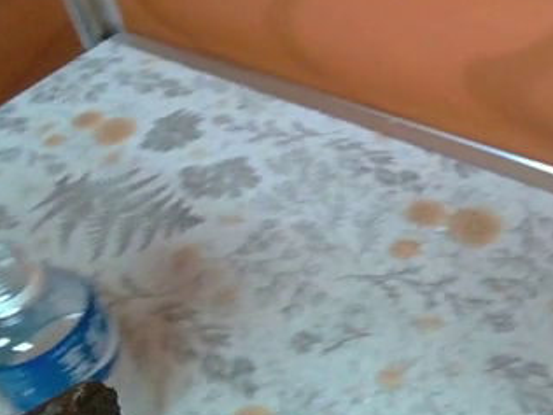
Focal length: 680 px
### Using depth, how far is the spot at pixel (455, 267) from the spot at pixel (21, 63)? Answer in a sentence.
They're about 58.5cm apart.

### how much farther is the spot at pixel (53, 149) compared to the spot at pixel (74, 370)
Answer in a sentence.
The spot at pixel (53, 149) sits 31.5cm further back.

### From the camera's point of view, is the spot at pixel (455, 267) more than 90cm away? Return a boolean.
false

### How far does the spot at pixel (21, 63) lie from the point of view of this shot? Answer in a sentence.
That's 82.9cm.

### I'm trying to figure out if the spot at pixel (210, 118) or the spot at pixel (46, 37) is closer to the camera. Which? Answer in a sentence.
The nearer one is the spot at pixel (210, 118).

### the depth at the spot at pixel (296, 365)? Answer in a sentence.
It's 44.5cm away.

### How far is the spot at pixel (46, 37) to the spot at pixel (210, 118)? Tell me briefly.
Around 29.4cm, point to point.

